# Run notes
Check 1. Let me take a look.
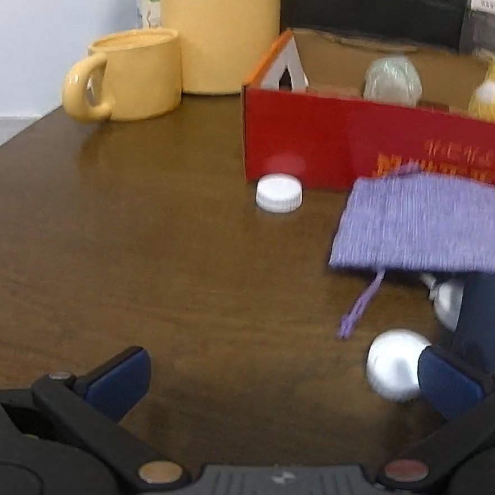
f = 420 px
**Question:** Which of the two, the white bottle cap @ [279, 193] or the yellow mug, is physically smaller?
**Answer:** white bottle cap

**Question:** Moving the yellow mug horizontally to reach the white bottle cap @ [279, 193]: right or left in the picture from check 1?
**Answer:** right

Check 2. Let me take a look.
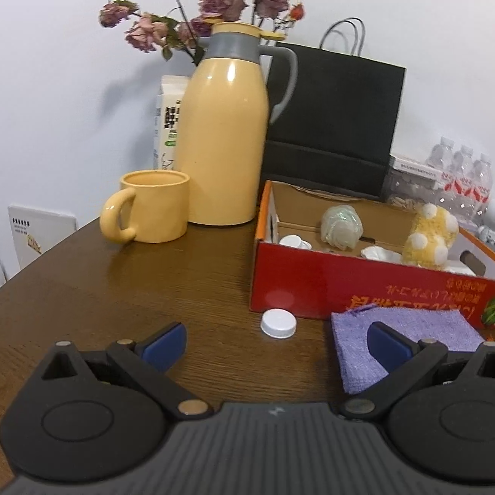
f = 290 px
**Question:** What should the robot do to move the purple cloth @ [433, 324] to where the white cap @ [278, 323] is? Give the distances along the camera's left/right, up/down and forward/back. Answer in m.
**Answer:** 0.137 left, 0.006 up, 0.010 forward

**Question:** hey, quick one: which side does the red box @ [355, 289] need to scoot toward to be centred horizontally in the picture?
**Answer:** left

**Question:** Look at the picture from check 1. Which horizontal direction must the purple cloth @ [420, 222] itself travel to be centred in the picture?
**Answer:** left

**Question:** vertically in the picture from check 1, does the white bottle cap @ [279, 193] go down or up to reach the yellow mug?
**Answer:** up

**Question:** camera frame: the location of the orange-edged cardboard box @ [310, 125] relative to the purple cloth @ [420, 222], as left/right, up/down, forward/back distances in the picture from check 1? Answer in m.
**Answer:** 0.054 left, 0.062 up, 0.042 forward

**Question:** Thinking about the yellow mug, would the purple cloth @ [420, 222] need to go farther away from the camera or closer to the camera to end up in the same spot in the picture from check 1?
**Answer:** farther

